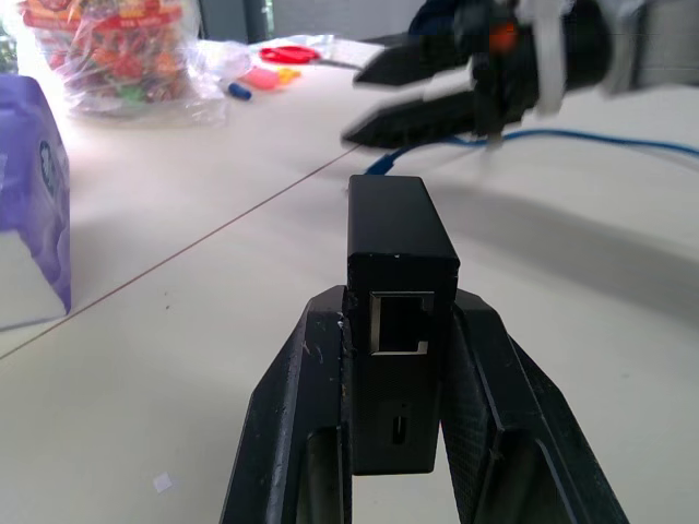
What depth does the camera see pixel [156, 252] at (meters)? It's about 0.227 meters away.
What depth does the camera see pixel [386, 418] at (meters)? It's about 0.087 meters away.
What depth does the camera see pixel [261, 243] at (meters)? It's about 0.235 meters away.
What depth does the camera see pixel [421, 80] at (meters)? It's about 0.271 meters away.
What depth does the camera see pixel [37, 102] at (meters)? It's about 0.213 meters away.
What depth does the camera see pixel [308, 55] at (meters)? It's about 0.585 meters away.
